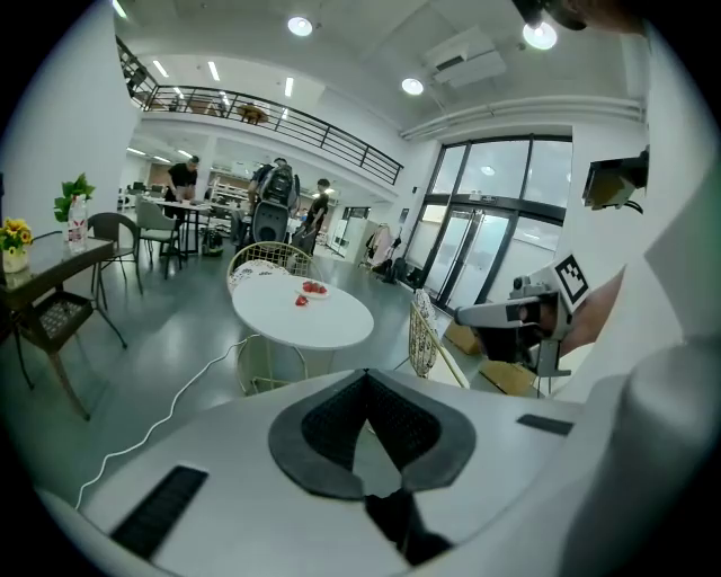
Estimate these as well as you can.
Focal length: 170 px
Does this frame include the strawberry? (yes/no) yes
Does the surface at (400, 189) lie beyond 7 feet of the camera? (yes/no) yes
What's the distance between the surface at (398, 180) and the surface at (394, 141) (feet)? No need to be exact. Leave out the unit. 4
